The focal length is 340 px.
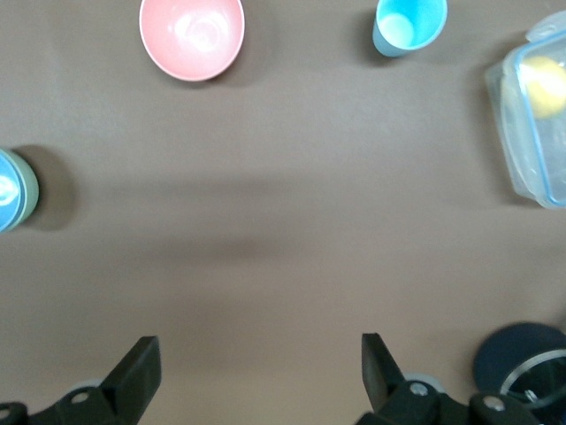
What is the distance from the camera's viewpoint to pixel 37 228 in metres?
0.553

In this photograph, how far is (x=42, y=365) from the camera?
0.598m

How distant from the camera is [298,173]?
0.507 metres

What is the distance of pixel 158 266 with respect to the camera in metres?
0.551

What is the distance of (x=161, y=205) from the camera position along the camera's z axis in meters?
0.532

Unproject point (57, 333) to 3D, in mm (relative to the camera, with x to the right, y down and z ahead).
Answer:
(-393, 206, 585)

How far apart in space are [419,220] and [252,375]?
37.5cm

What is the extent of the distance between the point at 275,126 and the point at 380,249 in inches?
9.54

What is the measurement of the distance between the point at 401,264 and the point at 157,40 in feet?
1.539

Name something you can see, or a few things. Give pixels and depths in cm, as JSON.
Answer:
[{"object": "green bowl", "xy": [34, 192], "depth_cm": 51.2}, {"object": "blue bowl", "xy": [6, 190], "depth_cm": 49.1}]

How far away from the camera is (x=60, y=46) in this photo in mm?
492

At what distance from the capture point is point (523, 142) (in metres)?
0.430

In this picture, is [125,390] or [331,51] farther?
[331,51]

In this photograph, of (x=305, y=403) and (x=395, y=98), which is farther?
(x=305, y=403)

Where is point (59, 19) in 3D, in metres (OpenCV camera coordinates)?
(-0.322, -0.277, 0.484)

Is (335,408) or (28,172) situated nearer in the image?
(28,172)

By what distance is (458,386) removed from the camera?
55.9 cm

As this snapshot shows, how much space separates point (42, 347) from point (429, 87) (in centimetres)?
75.6
